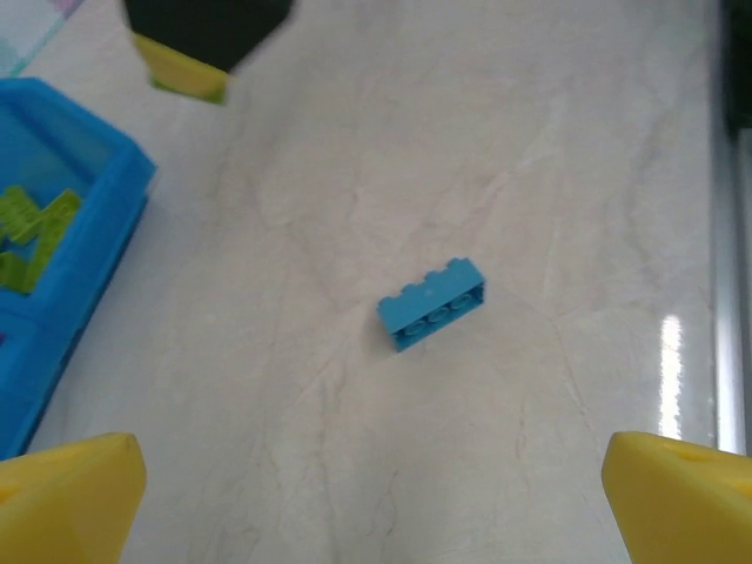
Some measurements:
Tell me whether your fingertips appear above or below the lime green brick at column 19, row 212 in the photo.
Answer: Below
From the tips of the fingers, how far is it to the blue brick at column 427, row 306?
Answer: 0.176 m
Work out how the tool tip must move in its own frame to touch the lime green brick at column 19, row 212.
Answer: Left by 0.305 m, down by 0.046 m and forward by 0.318 m
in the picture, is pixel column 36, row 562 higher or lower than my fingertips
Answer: Lower
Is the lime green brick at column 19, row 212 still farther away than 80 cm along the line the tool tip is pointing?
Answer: Nope
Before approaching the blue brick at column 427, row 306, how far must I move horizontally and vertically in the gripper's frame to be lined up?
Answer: Right by 0.033 m and down by 0.055 m
